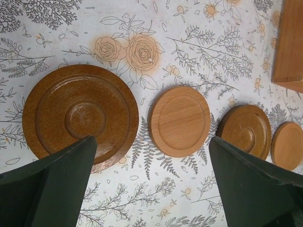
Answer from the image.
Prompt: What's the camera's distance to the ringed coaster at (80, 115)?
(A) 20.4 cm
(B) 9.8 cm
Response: (A) 20.4 cm

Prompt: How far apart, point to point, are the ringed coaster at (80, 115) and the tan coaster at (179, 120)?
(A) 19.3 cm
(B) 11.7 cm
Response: (B) 11.7 cm

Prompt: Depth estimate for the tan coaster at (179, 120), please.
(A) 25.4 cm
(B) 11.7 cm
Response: (A) 25.4 cm

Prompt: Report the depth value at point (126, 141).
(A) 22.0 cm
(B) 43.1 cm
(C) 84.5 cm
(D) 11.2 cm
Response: (A) 22.0 cm

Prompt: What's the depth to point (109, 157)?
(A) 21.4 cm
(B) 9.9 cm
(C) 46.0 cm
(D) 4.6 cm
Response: (A) 21.4 cm

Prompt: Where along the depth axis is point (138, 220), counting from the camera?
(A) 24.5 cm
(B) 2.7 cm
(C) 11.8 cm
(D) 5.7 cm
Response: (A) 24.5 cm

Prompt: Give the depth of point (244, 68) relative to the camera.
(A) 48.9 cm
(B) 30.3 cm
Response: (B) 30.3 cm

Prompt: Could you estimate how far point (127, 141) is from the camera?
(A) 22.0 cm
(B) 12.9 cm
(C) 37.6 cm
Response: (A) 22.0 cm

